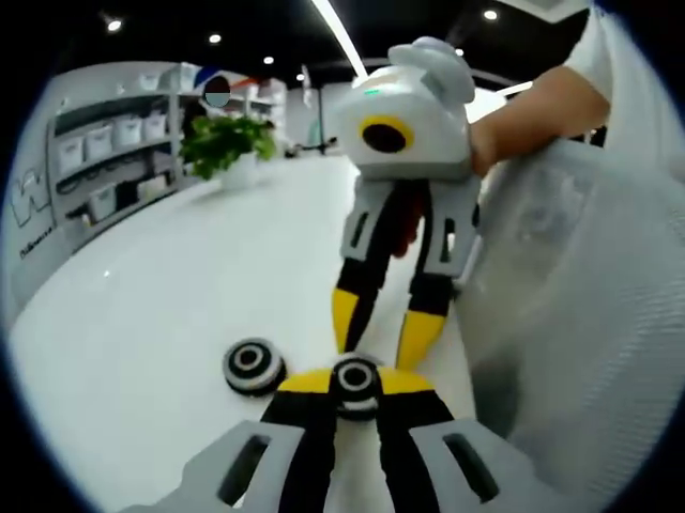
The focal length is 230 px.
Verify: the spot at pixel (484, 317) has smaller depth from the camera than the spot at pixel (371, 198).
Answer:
No
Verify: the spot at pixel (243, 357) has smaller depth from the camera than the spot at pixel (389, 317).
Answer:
Yes
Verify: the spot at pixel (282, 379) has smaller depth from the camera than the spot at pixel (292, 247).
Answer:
Yes
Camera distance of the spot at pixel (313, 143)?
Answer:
186.5 cm
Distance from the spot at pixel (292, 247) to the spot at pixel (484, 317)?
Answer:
25.1 cm
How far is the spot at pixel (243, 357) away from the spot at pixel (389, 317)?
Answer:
12.0 cm
